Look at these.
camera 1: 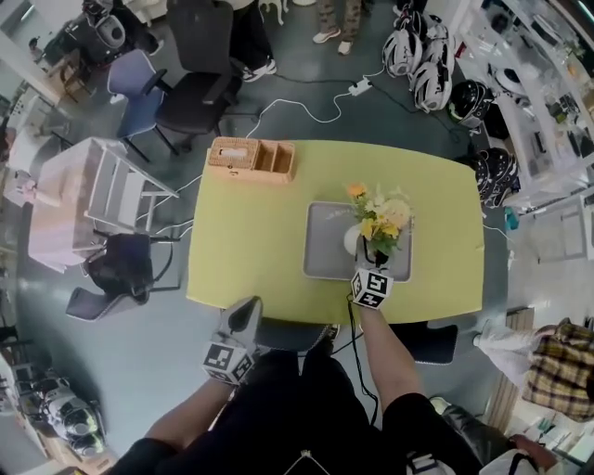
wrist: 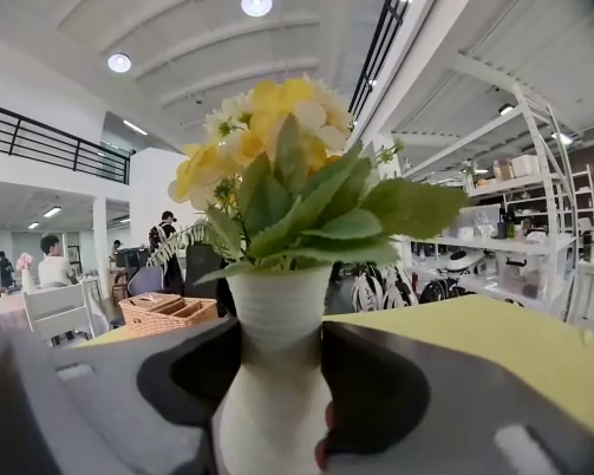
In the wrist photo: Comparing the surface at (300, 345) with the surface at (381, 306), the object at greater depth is the surface at (381, 306).
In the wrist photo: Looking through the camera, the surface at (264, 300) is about 0.1 m away.
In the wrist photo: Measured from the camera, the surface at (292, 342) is 0.1 m away.
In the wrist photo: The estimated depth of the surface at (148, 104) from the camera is 3.9 m.
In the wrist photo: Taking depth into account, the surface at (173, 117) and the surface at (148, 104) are 1.1 m apart.
